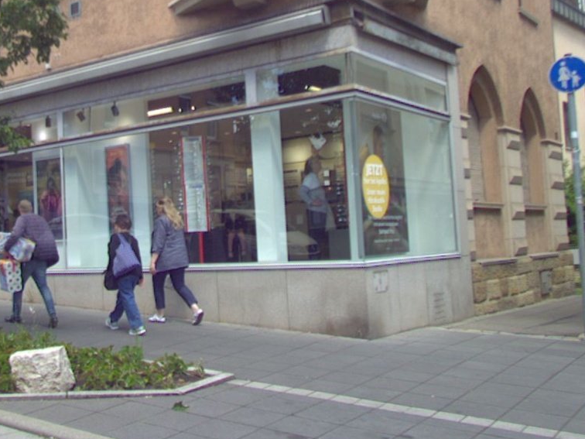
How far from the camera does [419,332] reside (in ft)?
33.3

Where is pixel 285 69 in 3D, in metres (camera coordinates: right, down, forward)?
(-0.12, -1.91, 10.25)

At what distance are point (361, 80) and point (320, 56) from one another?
1.51m

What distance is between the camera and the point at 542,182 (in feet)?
55.6

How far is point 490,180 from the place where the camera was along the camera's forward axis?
47.6 ft

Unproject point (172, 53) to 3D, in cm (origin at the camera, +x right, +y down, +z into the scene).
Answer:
(-159, -216, 1023)

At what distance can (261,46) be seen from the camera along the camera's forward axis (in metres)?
9.91

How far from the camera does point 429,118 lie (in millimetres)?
12311

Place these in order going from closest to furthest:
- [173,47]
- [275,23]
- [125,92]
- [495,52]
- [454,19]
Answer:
[275,23] → [173,47] → [125,92] → [454,19] → [495,52]

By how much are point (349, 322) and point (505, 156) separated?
254 inches

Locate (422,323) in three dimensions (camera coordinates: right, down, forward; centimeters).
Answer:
(157, 127, 1046)

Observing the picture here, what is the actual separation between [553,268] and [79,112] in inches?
382

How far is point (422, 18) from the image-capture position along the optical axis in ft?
37.8

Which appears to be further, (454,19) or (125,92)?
(454,19)

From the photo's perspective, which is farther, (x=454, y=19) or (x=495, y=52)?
(x=495, y=52)

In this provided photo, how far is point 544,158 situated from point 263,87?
24.0 ft

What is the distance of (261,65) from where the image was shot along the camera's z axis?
9935 millimetres

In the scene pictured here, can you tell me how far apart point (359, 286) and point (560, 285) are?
28.2ft

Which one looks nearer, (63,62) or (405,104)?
(405,104)

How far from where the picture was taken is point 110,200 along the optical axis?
1177 centimetres

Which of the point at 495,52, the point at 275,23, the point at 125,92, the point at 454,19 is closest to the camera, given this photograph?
the point at 275,23

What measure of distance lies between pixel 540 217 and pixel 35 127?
996 cm

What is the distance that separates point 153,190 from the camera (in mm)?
11623
